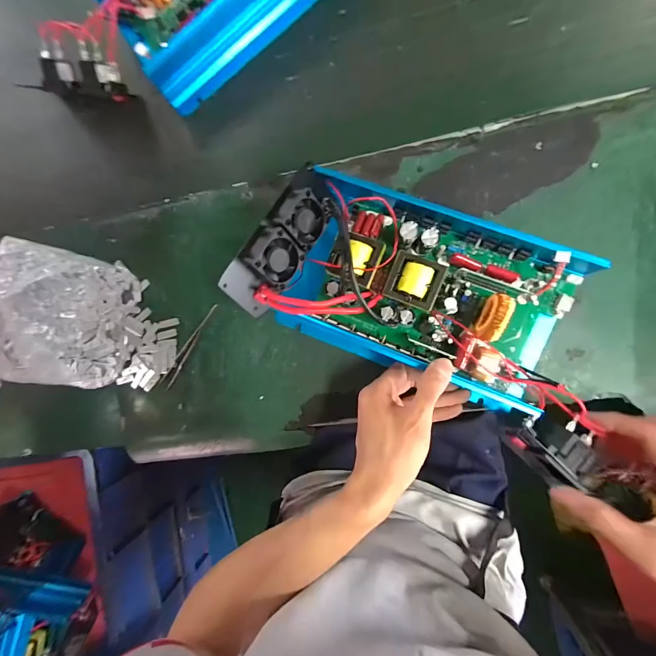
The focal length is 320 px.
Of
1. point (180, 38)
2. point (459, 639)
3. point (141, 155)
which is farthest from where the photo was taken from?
point (141, 155)

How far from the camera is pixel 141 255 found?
368 mm

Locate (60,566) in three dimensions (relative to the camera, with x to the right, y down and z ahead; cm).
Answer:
(-45.5, 40.5, 52.7)

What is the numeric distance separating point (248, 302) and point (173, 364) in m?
0.154

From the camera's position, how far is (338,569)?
31.1 cm

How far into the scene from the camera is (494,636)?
29.6 centimetres

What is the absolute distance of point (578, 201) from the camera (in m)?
0.313

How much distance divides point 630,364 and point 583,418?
0.310 ft

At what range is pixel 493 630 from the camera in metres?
0.300

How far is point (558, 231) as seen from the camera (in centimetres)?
31.8

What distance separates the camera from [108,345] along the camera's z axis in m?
0.371

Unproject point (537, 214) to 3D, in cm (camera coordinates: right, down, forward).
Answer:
(20.8, -11.2, 32.1)

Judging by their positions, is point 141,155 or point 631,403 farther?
point 141,155

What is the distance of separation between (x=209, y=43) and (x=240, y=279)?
29.4 centimetres

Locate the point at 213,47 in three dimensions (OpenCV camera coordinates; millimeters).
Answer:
(-130, -316, 361)

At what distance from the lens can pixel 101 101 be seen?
0.379 meters

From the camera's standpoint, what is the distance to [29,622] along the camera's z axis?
1.388ft

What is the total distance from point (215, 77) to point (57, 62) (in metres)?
0.181

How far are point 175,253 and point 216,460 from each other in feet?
2.410

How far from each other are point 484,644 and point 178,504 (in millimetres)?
701

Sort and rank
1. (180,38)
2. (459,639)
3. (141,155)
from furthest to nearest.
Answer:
(141,155)
(180,38)
(459,639)

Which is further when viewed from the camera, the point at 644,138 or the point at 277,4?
the point at 277,4

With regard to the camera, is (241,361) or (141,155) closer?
(241,361)
